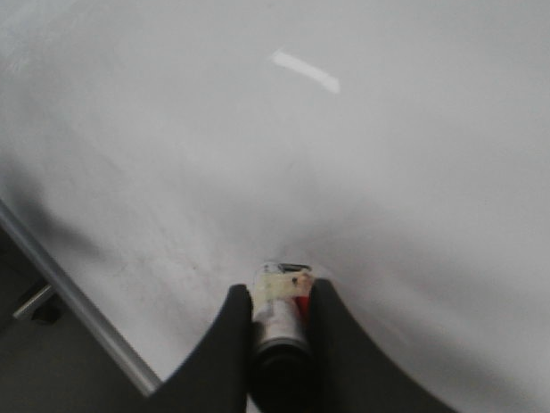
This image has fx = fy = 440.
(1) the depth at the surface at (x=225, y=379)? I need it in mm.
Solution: 73
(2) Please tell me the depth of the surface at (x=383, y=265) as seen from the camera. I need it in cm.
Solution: 20.0
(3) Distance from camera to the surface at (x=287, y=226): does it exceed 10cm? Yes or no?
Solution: Yes
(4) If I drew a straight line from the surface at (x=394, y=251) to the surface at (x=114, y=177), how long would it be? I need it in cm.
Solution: 17.9
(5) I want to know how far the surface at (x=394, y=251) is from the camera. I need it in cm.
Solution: 19.8
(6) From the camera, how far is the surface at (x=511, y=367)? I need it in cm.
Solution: 17.3
